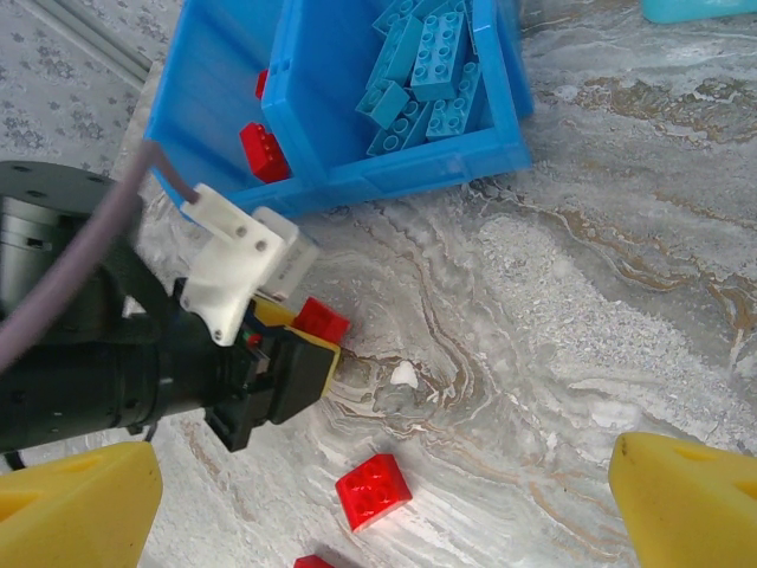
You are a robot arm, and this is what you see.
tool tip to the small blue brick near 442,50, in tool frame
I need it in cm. right by 4.7, then up by 8.4, then forward by 31.3
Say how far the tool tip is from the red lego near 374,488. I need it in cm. 21.9
